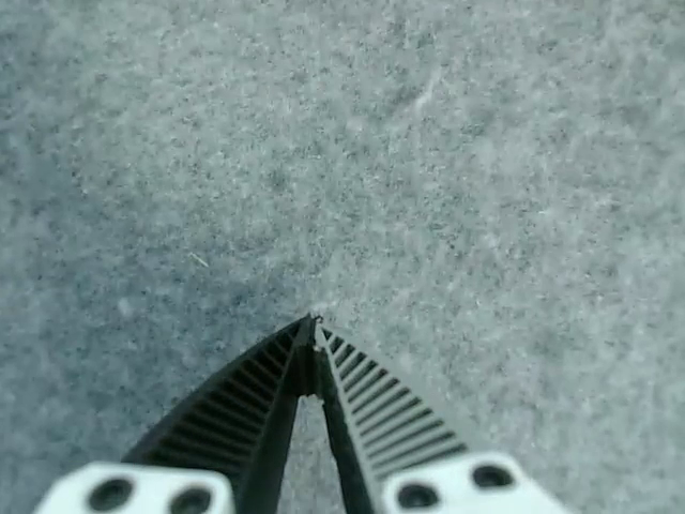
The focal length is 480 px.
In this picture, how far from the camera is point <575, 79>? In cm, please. 14.6
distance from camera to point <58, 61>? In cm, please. 14.5
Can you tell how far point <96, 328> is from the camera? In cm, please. 13.6
